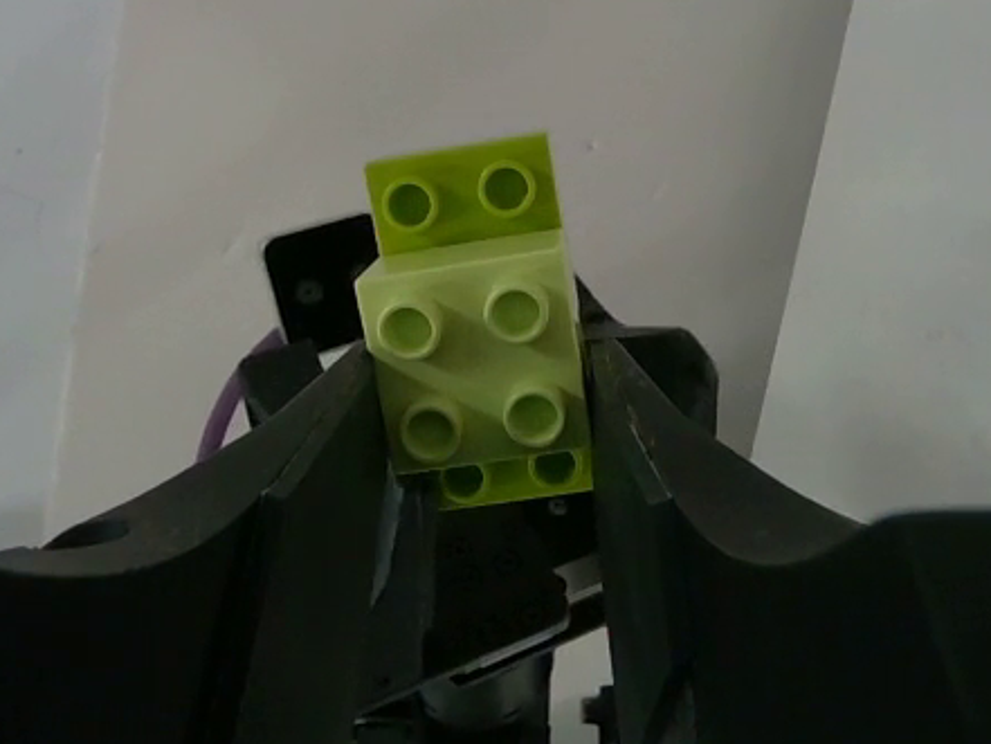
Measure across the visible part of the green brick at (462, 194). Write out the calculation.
Real size ≈ 3.1 cm
Opposite edges: (371, 210), (553, 180)
Size in the image = √((553 − 371)² + (210 − 180)²) = 184 px
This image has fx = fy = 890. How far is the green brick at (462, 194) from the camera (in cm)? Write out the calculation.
Depth = focal length × real size ÷ size in the image = 890 × 3.1 ÷ 184 = 15.0 cm
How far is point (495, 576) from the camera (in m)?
0.22
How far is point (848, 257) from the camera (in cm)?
60.3
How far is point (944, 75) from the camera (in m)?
0.52
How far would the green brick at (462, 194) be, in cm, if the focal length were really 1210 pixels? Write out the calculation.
Depth = focal length × real size ÷ size in the image = 1210 × 3.1 ÷ 184 = 20.4 cm
